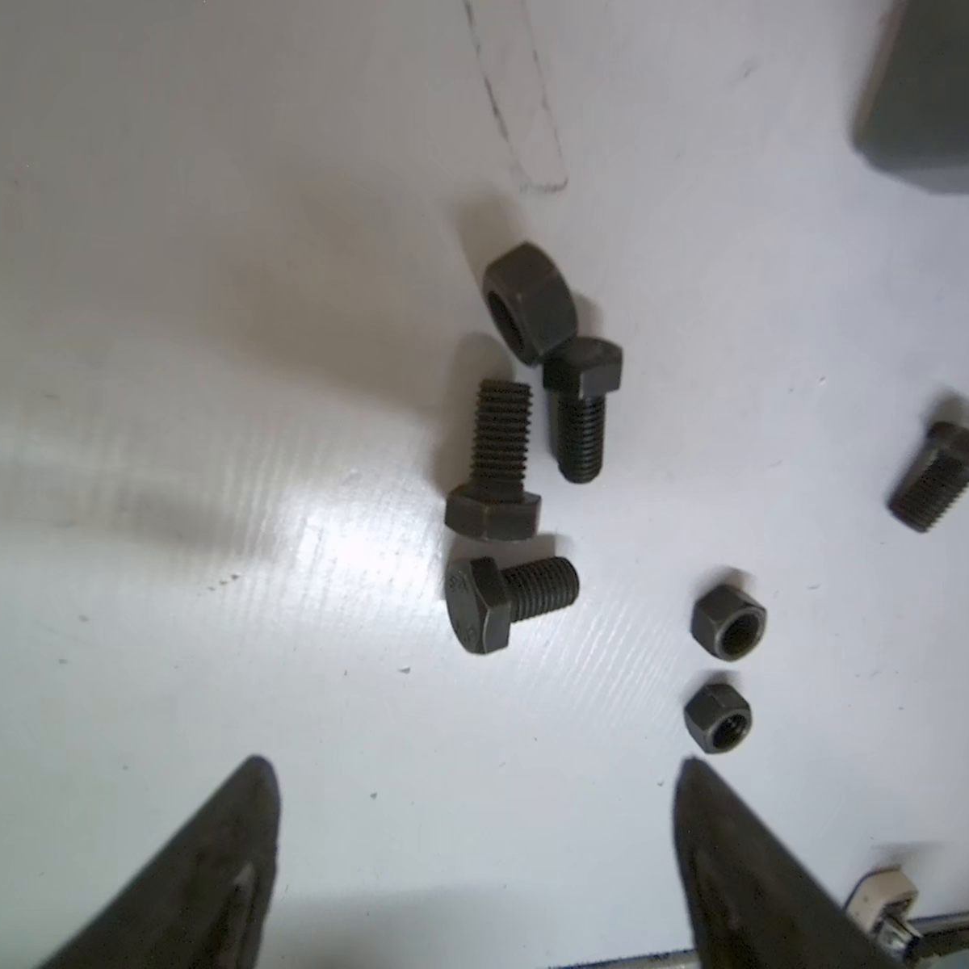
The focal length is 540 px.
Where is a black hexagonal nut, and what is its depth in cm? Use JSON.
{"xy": [530, 304], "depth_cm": 10.4}
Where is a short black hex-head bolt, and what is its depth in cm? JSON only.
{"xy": [956, 459], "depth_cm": 17.3}
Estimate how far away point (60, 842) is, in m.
0.138
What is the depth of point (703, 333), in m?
0.140
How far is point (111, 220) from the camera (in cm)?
9.6
